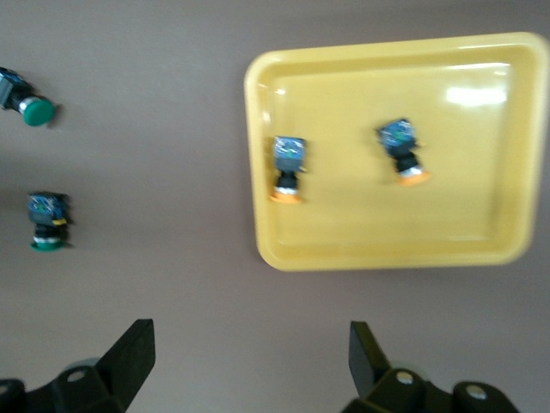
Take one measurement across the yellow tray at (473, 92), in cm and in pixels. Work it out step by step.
Real size ~ 26.7 cm
Edges: (394, 42), (410, 266)
Apparent size = sqrt((410 - 394)**2 + (266 - 42)**2) = 225 px
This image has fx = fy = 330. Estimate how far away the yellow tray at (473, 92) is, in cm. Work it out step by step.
Depth = focal length * real size / apparent size = 330 * 26.7 / 225 = 39.2 cm
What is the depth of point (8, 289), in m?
0.504
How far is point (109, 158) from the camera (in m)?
0.444
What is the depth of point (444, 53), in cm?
36.6
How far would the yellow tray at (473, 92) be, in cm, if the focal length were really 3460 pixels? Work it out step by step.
Depth = focal length * real size / apparent size = 3460 * 26.7 / 225 = 410.6 cm
